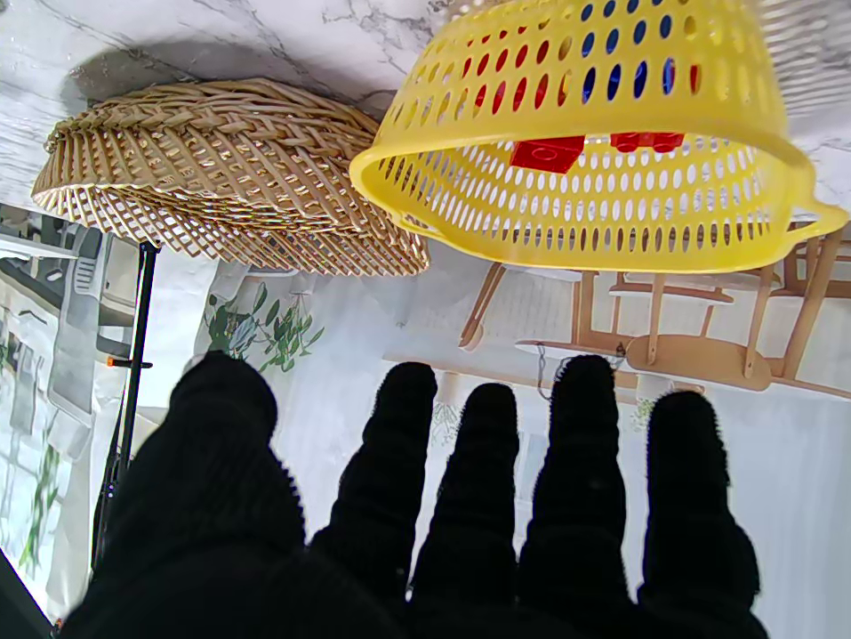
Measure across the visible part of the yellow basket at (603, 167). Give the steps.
Real size ≈ 12.4 cm
Edges: (376, 136), (787, 136)
Apparent size = 787 - 376 = 411 px
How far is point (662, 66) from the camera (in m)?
0.128
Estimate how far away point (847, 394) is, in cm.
58.9
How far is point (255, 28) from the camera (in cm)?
22.1
